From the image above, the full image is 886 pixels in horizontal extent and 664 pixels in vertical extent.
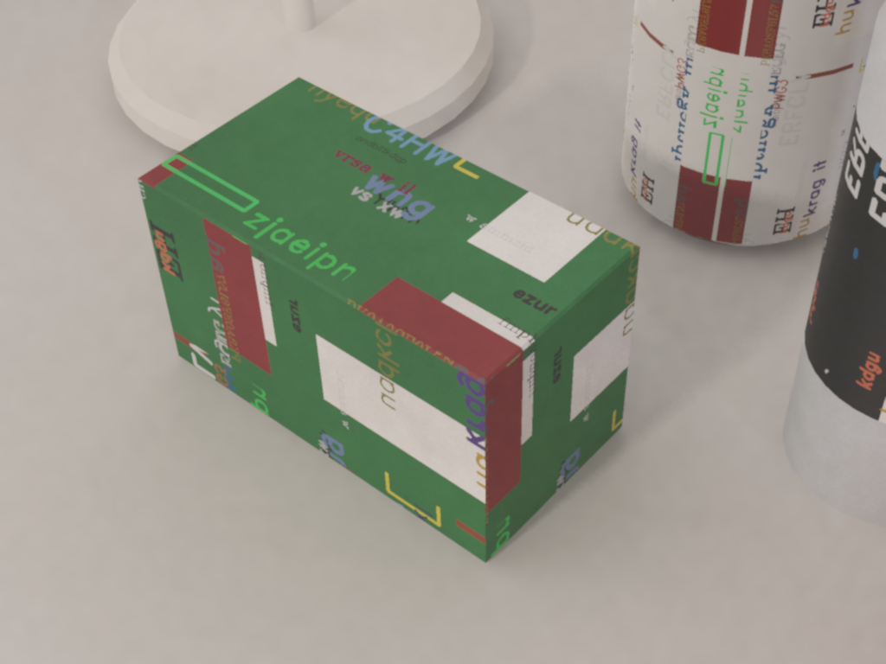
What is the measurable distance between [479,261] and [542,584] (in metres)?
0.09

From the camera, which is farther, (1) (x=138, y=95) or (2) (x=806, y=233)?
(1) (x=138, y=95)

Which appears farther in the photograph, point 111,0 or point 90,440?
point 111,0

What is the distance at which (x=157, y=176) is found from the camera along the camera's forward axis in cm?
37.8

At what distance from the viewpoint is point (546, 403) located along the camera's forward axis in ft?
1.15

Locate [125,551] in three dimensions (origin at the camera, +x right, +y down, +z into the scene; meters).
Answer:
(-0.088, 0.061, 0.375)

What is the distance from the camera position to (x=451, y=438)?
1.126ft

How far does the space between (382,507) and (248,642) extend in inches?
2.17

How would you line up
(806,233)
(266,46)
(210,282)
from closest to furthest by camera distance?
(210,282), (806,233), (266,46)

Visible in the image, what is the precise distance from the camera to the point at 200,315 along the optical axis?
15.79 inches

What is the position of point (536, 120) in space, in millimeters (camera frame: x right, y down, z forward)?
(36, -81, 515)

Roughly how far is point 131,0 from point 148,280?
18.4 centimetres

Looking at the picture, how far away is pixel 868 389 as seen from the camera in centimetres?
34.5

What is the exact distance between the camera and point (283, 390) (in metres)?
0.39

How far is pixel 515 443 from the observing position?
34.8 cm

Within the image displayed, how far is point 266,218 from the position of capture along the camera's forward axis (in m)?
0.36

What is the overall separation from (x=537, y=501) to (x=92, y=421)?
13.8cm
